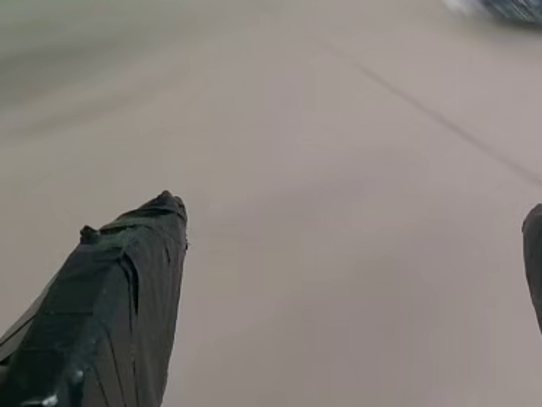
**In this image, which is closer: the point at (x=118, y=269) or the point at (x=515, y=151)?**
the point at (x=118, y=269)

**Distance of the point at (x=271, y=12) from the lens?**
436 mm

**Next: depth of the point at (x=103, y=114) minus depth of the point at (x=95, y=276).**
267 mm

